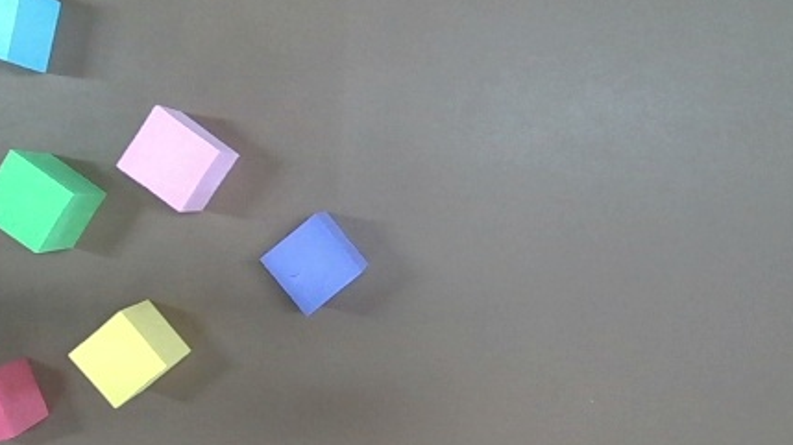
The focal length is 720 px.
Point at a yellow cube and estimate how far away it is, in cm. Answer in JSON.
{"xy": [135, 348], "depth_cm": 58.7}
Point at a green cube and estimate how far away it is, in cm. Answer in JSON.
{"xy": [37, 200], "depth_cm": 56.6}
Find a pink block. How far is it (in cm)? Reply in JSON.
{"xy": [172, 156], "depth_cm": 56.2}
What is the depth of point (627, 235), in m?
0.625
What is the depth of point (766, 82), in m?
0.599
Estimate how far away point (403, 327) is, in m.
0.643
